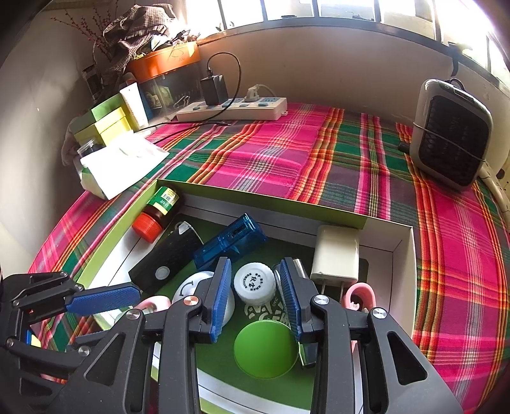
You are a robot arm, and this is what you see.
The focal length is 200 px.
<question>Range to the power strip? Use mm.</question>
<answer>347 millimetres</answer>
<question>What's the camera's distance to the plaid cloth? Use mm.</question>
<answer>246 millimetres</answer>
<question>Please tell me the depth of the upright white bottle cap as seen from the camera. Use mm.</question>
<answer>120 millimetres</answer>
<question>Determine the physical width of the upright white bottle cap. Use mm.</question>
<answer>27 millimetres</answer>
<question>What is the depth value of the pink hook? Use mm.</question>
<answer>109 millimetres</answer>
<question>Which is further off, the white charger or the green round lid?</question>
<answer>The white charger</answer>
